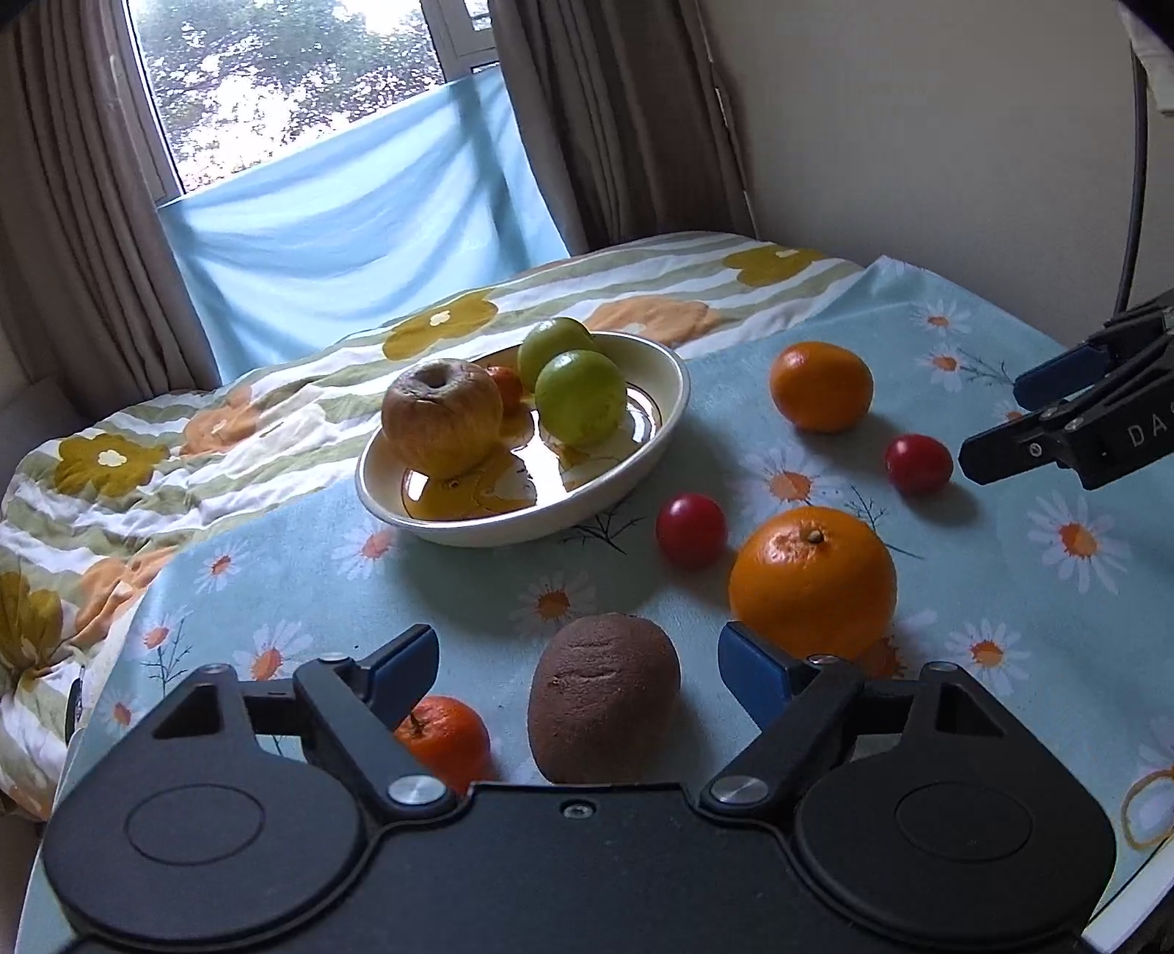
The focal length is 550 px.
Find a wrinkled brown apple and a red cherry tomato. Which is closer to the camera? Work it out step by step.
Wrinkled brown apple: at (442, 409), depth ≈ 28.1 cm
Red cherry tomato: at (690, 525), depth ≈ 22.3 cm
Comparison: 22.3 < 28.1
Answer: red cherry tomato
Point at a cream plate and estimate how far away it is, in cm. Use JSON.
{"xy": [523, 481], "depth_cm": 30.2}
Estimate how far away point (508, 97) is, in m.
1.21
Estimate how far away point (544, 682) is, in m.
0.16
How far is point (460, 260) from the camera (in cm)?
147.1
